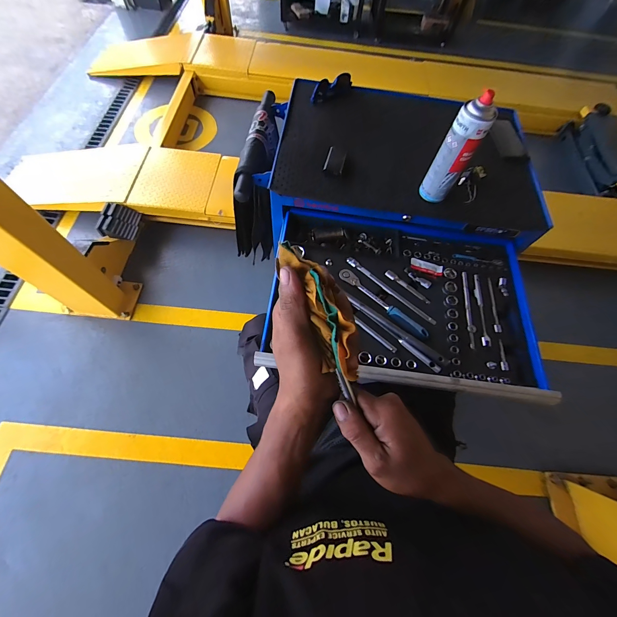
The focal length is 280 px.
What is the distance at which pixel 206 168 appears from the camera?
5.806 ft

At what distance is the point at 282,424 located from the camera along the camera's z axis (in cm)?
29.8

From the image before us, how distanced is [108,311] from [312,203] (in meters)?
1.287

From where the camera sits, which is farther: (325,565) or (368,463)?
(368,463)

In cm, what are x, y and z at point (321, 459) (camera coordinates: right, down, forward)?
(2.0, 22.9, 43.0)

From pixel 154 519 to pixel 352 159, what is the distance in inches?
59.29

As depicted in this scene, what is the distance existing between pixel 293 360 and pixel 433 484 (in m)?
0.191

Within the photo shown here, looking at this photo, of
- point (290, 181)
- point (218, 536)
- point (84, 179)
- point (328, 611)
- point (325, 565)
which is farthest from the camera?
point (84, 179)

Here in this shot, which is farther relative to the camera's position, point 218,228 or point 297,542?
point 218,228

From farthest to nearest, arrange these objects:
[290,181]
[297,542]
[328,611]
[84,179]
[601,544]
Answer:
[84,179]
[601,544]
[290,181]
[297,542]
[328,611]

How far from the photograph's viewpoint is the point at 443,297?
0.669m

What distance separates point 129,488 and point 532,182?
5.840ft

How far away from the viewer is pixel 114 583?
1086mm

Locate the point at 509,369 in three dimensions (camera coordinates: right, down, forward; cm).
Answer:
(43.7, 13.3, 61.5)

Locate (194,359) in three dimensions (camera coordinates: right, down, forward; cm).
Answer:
(-58.1, 26.2, 144.5)

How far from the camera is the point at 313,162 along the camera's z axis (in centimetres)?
68.4

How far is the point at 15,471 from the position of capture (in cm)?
117.8

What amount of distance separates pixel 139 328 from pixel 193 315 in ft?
0.913

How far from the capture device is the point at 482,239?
0.727 m

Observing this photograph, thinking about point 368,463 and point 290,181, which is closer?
point 368,463

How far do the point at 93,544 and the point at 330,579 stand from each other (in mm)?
1444

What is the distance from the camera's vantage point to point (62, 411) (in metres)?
1.297

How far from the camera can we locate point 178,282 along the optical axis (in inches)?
64.94
